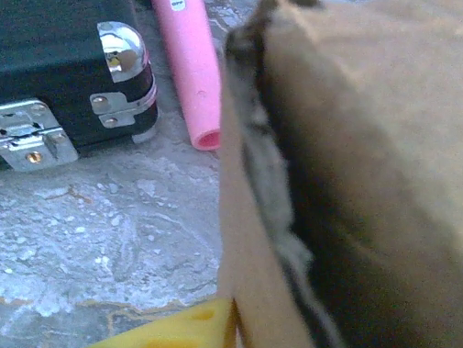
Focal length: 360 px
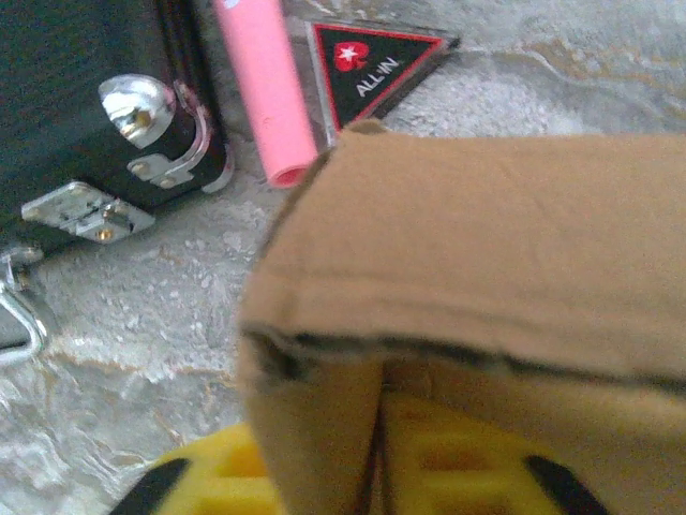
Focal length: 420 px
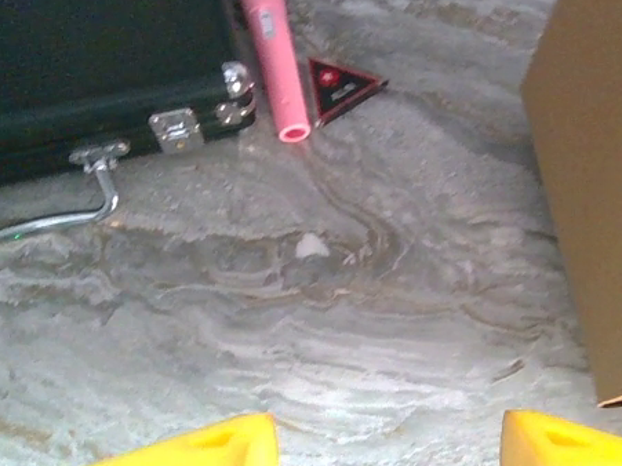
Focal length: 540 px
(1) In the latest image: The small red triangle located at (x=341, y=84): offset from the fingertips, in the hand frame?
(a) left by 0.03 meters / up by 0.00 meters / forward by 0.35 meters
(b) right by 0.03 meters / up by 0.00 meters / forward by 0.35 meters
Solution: a
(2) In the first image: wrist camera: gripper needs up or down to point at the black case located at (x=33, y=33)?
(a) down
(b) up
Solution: b
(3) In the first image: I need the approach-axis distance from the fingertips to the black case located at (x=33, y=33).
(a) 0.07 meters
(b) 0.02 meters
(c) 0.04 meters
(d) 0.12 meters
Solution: a
